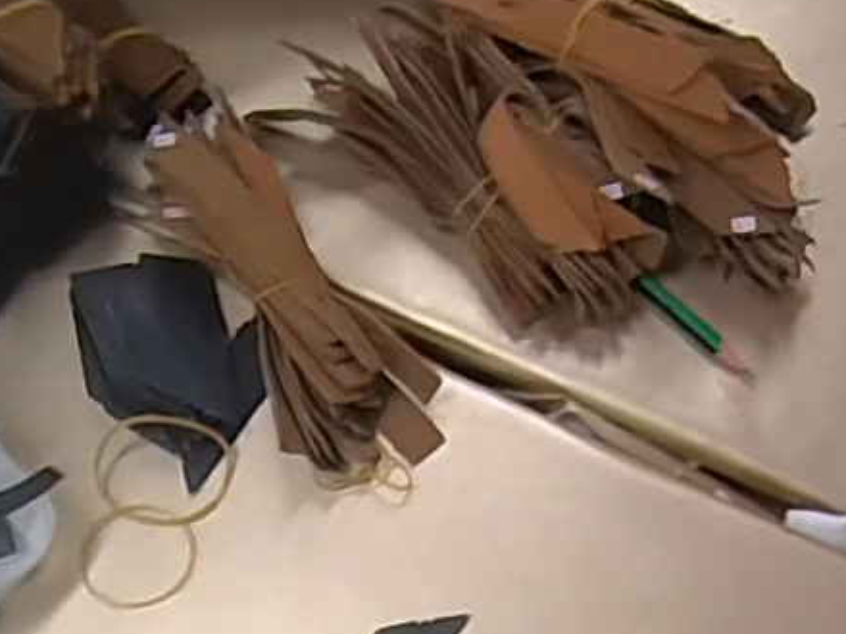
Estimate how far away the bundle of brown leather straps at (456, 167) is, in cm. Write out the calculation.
Edges: (284, 43), (631, 310)
Actual size ≈ 16.5 cm
Size in pixels = √((631 - 284)² + (310 - 43)²) = 438 px
Focal length ≈ 1100 px
Depth = focal length · actual size / size in pixels = 1100 · 16.5 / 438 = 41.4 cm
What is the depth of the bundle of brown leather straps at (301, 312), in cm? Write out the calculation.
Edges: (162, 120), (424, 460)
Actual size ≈ 15.7 cm
Size in pixels = √((424 - 162)² + (460 - 120)²) = 429 px
Depth = focal length · actual size / size in pixels = 1100 · 15.7 / 429 = 40.3 cm
